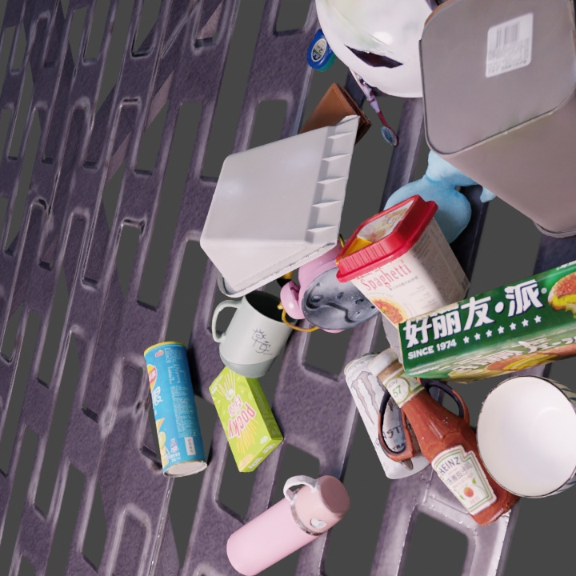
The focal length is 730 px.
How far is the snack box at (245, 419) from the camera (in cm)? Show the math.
Endpoints: (226, 366), (261, 462)
True size ≈ 15.3 cm
Size in the image = √((261 - 226)² + (462 - 366)²) = 102 px
Depth = focal length × true size / size in the image = 730 × 15.3 / 102 = 109.5 cm
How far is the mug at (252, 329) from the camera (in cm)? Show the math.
Endpoints: (255, 291), (255, 378)
True size ≈ 12.6 cm
Size in the image = 378 - 291 = 87 px
Depth = focal length × true size / size in the image = 730 × 12.6 / 87 = 105.7 cm
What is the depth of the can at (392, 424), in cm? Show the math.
Endpoints: (353, 359), (410, 476)
True size ≈ 15.6 cm
Size in the image = √((410 - 353)² + (476 - 359)²) = 130 px
Depth = focal length × true size / size in the image = 730 × 15.6 / 130 = 87.6 cm
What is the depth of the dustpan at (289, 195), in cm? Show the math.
Endpoints: (358, 118), (226, 293)
True size ≈ 30.5 cm
Size in the image = √((358 - 226)² + (293 - 118)²) = 219 px
Depth = focal length × true size / size in the image = 730 × 30.5 / 219 = 101.7 cm
